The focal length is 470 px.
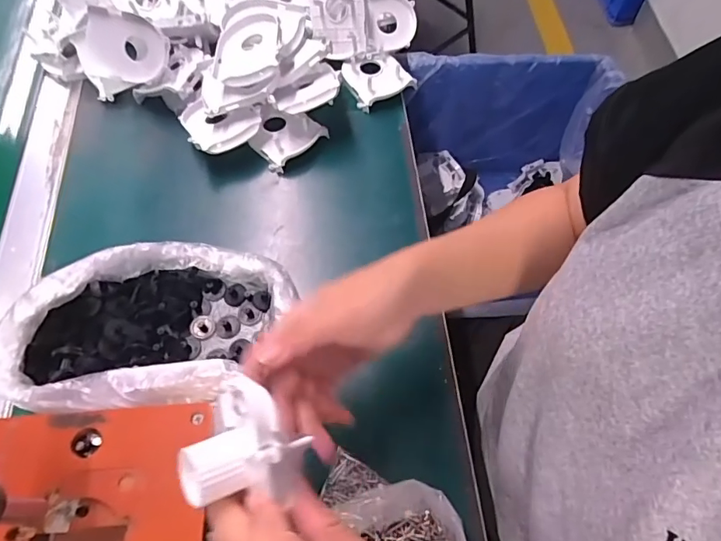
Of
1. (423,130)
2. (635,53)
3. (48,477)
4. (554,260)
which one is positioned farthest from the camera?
(635,53)

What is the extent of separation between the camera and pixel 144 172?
494 millimetres

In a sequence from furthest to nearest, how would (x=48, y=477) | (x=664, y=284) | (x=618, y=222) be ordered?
(x=48, y=477) → (x=618, y=222) → (x=664, y=284)

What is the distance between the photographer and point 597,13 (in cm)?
143.1

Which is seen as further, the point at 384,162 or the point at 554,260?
the point at 384,162

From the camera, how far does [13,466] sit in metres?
0.306

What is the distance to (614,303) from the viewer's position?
0.819 ft

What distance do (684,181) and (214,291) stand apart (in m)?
0.365

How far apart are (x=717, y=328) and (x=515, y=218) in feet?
0.592

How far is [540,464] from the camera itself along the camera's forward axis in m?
0.312

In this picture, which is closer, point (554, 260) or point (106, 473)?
point (106, 473)

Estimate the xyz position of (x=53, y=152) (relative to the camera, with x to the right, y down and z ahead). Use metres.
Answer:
(-0.305, -0.118, 0.504)

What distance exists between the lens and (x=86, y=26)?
1.623 ft

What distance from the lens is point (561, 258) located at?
0.380 m

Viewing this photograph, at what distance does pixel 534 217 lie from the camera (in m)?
0.371

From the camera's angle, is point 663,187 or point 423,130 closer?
point 663,187

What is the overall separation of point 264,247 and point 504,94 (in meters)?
0.577

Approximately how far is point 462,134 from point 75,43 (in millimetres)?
621

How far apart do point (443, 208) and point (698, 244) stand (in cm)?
63.9

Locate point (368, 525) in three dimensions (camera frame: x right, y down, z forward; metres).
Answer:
(0.006, 0.162, 0.302)

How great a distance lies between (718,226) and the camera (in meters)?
0.208

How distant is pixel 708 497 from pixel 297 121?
44.7 cm

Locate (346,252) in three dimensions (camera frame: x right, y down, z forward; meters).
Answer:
(-0.011, -0.017, 0.449)
